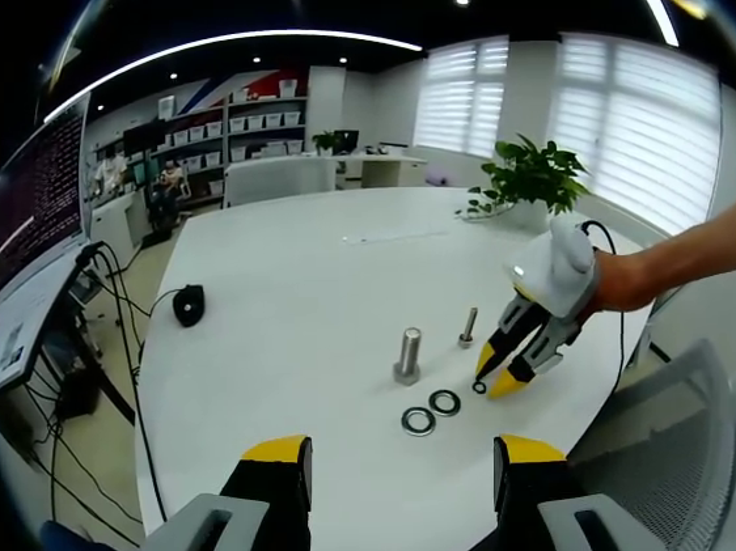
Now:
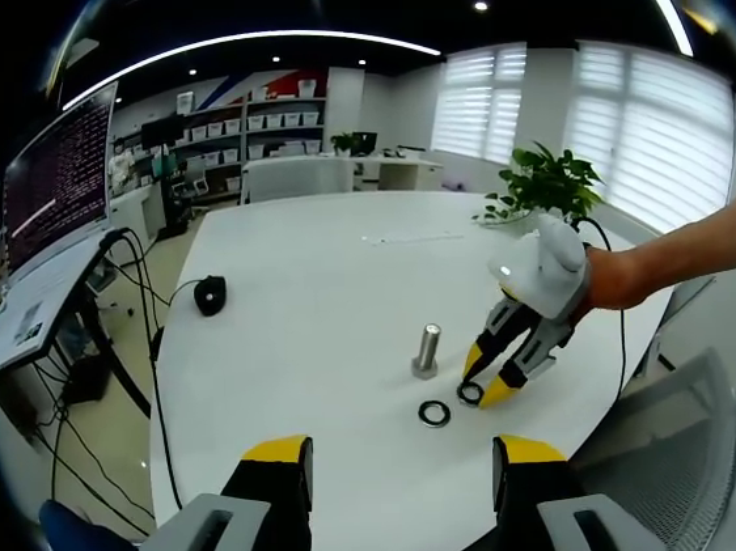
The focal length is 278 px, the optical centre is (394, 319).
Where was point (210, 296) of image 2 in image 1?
[188, 306]
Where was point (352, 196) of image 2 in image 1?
[335, 196]
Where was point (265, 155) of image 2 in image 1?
[247, 157]
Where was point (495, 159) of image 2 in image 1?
[478, 152]
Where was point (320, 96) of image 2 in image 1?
[301, 95]
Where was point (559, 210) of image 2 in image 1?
[544, 202]
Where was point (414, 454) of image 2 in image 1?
[402, 463]
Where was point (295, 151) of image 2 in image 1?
[277, 151]
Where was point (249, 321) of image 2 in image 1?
[230, 329]
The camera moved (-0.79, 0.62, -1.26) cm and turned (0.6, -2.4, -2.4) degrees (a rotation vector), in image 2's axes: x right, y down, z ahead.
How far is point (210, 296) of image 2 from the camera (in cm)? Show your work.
Same point in image 1: (188, 306)
Lens distortion: too large to triangulate
Depth by eye ≈ 36.9 cm
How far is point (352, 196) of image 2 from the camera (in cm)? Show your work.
Same point in image 1: (335, 196)
Lens distortion: too large to triangulate
Depth by eye ≈ 104.0 cm
